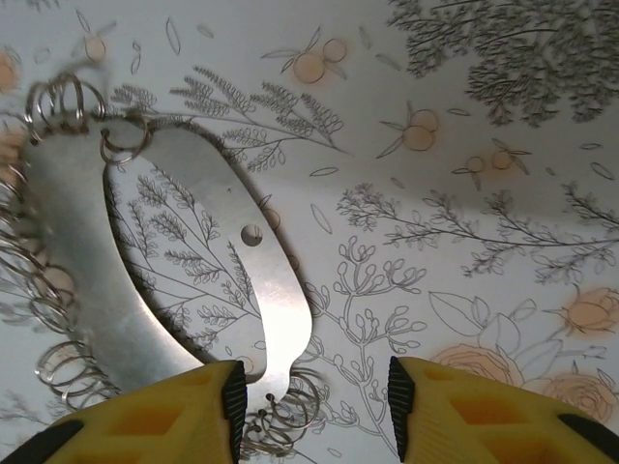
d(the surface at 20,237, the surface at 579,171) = 0.24 m
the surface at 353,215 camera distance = 0.15 m
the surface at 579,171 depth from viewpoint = 0.13 m
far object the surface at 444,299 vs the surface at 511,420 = the surface at 444,299
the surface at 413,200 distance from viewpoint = 0.14 m
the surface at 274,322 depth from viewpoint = 0.16 m
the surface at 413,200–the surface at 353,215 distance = 0.02 m
